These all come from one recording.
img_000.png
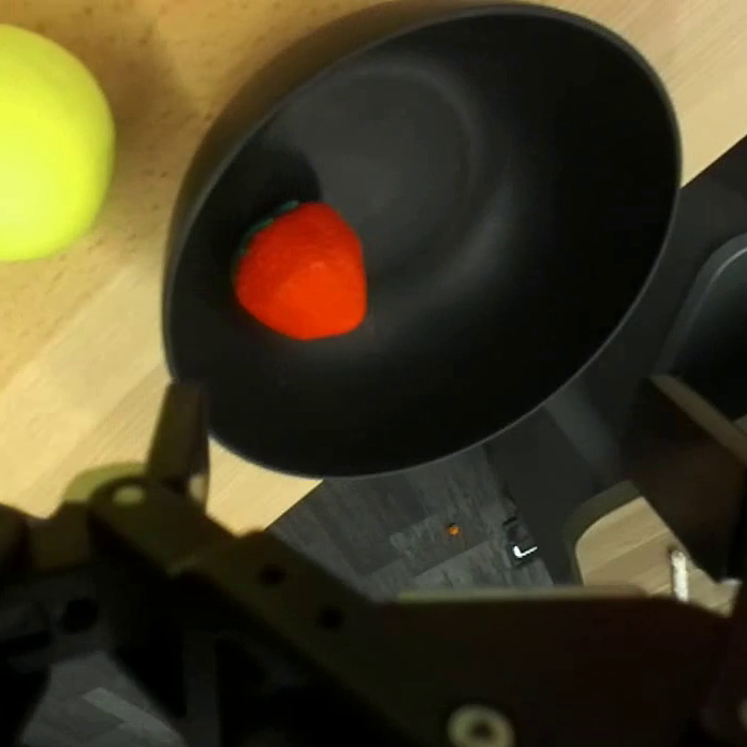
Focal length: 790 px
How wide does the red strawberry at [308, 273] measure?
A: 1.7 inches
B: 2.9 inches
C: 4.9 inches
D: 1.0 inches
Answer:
A
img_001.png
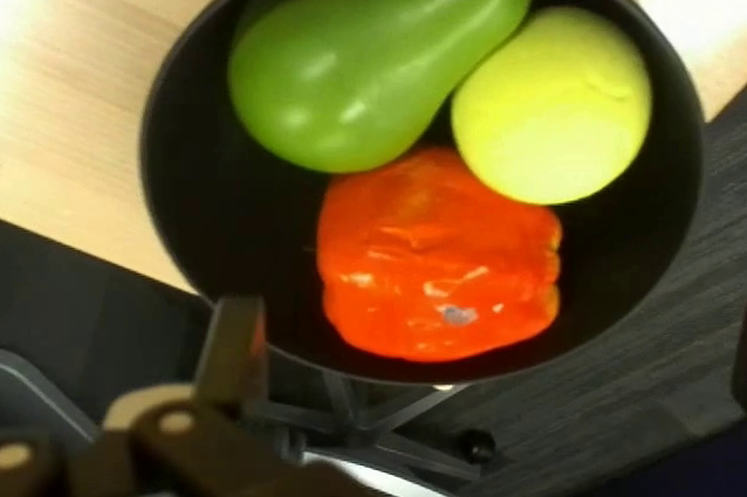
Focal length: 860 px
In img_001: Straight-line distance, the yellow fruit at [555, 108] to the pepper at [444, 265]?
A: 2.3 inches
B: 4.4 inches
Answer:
A
